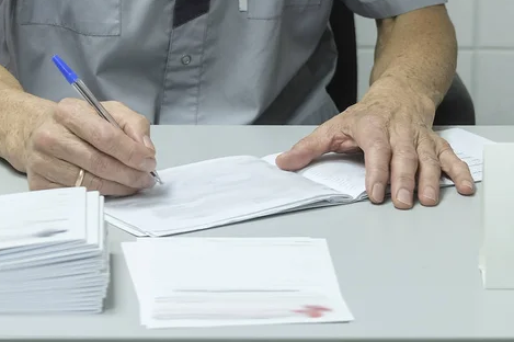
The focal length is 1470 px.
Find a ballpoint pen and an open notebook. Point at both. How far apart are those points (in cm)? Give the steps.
Ballpoint pen: at (89, 97), depth ≈ 125.3 cm
Open notebook: at (257, 191), depth ≈ 127.6 cm
Gap across the image ≈ 16.6 cm
Depth gap = 127.6 - 125.3 = 2.3 cm
Straight-line distance = sqrt(gap across the image^2 + depth gap^2) = sqrt(16.6^2 + 2.3^2) = 16.8 cm
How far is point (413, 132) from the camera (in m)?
1.370
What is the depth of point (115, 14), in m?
1.605
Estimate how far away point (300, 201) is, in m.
1.244
